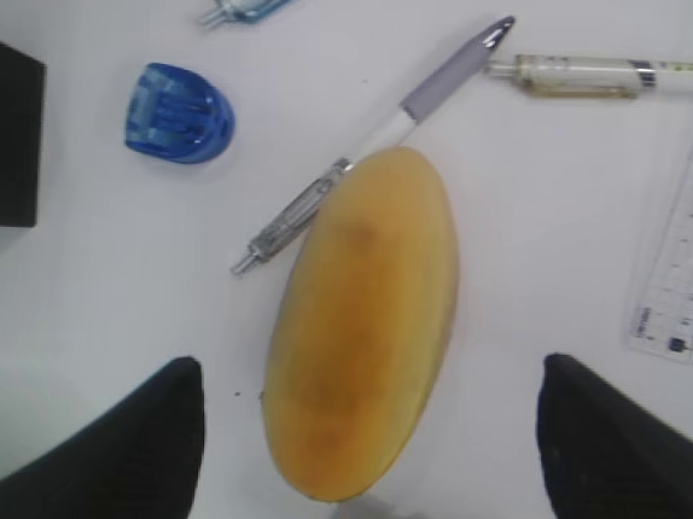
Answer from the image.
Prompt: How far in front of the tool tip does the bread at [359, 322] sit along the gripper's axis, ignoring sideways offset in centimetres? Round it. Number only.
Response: 6

